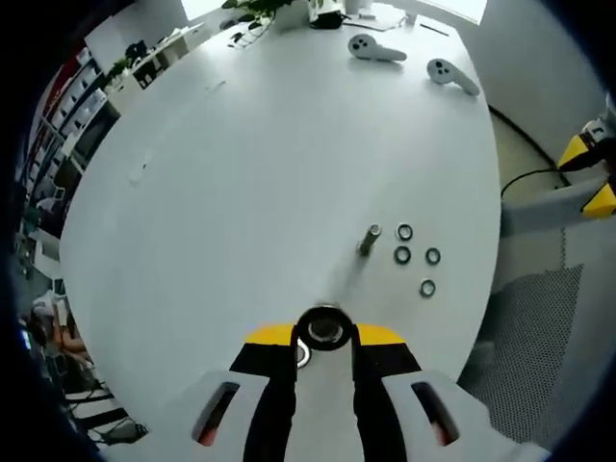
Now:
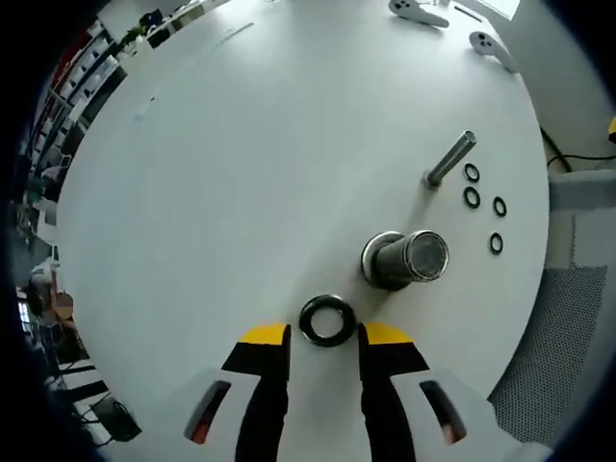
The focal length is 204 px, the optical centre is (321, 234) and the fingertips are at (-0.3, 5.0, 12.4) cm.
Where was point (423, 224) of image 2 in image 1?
[358, 287]
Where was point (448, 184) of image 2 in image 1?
[379, 248]
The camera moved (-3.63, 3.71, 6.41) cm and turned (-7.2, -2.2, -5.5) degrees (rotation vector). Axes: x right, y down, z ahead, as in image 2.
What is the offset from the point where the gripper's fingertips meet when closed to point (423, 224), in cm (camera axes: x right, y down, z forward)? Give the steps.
Match in image 1: (358, 287)
Lens distortion: too large to triangulate
Depth by eye: about 13.9 cm
Right of the camera: about 7.6 cm
Down from the camera: about -0.7 cm
From the fingertips = (right, down, depth) - fingertips = (7.6, -0.7, 13.9) - (-0.3, 5.0, 12.4) = (7.9, -5.7, 1.5) cm
Between the fingers? no
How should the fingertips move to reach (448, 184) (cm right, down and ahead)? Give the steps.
Match in image 1: (379, 248)
Lens distortion: too large to triangulate
Depth by eye: about 14.3 cm
Right of the camera: about 10.5 cm
Down from the camera: about -4.2 cm
From the fingertips = (right, down, depth) - fingertips = (10.5, -4.2, 14.3) - (-0.3, 5.0, 12.4) = (10.8, -9.2, 1.9) cm
Between the fingers? no
